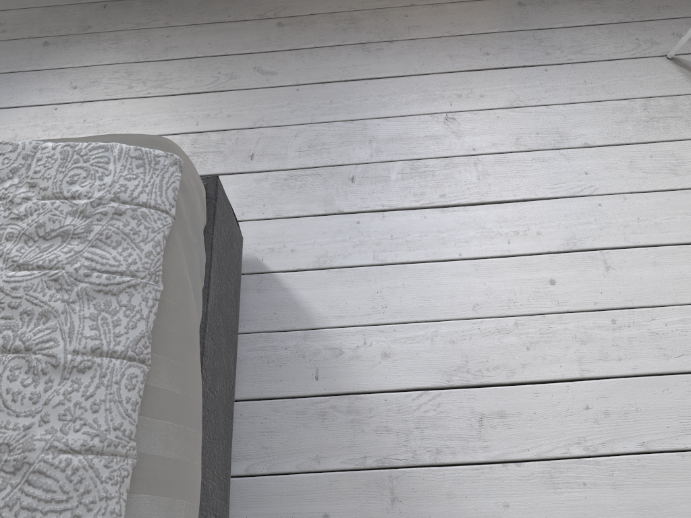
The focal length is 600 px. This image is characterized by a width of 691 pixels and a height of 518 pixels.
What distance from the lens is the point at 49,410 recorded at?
2.74 feet

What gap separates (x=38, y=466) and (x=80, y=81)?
1595 mm

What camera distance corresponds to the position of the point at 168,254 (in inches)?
41.8

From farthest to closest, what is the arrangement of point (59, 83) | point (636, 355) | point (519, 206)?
point (59, 83), point (519, 206), point (636, 355)

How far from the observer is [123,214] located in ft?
3.35

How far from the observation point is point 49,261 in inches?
37.6

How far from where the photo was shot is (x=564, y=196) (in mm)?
1669

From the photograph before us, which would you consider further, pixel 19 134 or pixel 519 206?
pixel 19 134

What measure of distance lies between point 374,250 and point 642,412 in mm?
748

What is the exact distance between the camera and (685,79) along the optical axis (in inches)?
73.1

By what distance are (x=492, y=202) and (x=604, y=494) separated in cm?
78

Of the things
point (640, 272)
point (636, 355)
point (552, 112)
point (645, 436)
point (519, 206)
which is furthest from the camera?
point (552, 112)

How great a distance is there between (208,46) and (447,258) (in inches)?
45.5

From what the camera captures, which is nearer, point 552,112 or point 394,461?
point 394,461

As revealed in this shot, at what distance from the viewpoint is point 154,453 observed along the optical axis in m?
0.89

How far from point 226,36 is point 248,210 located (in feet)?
2.48

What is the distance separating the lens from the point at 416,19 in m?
2.08

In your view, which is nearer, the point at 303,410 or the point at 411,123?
the point at 303,410

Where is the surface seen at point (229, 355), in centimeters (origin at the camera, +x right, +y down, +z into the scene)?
(-27, 23, 137)

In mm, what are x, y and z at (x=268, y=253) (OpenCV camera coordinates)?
(-210, -10, 1640)

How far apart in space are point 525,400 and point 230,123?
120 centimetres

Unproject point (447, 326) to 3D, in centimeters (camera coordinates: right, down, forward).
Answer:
(26, 17, 149)

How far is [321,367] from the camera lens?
1463 mm
